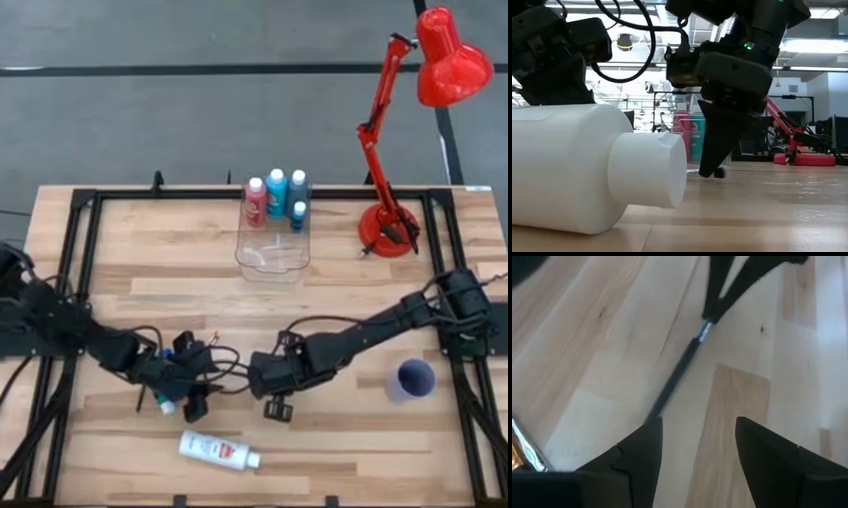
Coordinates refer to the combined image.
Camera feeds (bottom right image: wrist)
Estimate how far from the lens the brush handle at (x=675, y=382) is. (in cm) Use a full sentence. The camera is separated from the brush handle at (x=675, y=382) by 16.4 cm.
I'd like the distance from the camera to the spot at pixel (x=817, y=409). (in cm) Use a full sentence. In camera coordinates, the spot at pixel (x=817, y=409) has a depth of 17.9 cm.
Is the spot at pixel (x=742, y=400) or the spot at pixel (x=764, y=314) the nearer one? Use a full sentence. Of the spot at pixel (x=742, y=400) and the spot at pixel (x=764, y=314), nearest the camera position is the spot at pixel (x=742, y=400).
camera to the spot at pixel (x=530, y=310) distance pls
(in cm) Use a full sentence. Along the camera's viewing axis, the spot at pixel (x=530, y=310) is 16.7 cm out.
How much distance lies between the spot at pixel (x=742, y=400) and the brush handle at (x=675, y=382), point to point, in cm? Use a full sentence. A string stretched from the spot at pixel (x=742, y=400) to the brush handle at (x=675, y=382) would measure 5.2 cm.
Which is farther away in this picture, the spot at pixel (x=663, y=479) or the spot at pixel (x=766, y=412)? Use a full sentence. In terms of distance to the camera, between the spot at pixel (x=663, y=479) and the spot at pixel (x=766, y=412) the larger belongs to the spot at pixel (x=766, y=412).
